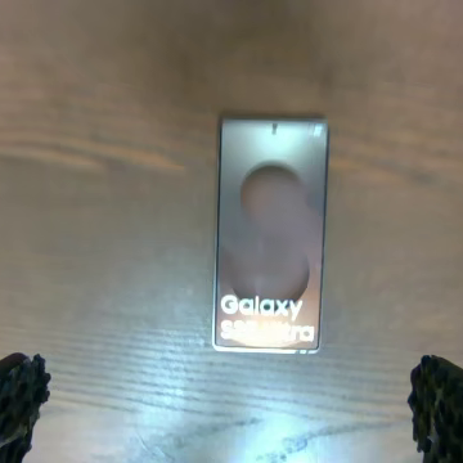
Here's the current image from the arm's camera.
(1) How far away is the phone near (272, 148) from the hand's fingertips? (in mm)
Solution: 226 millimeters
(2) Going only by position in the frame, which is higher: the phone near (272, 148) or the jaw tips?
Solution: the phone near (272, 148)
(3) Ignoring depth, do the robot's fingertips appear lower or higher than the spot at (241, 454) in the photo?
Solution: higher
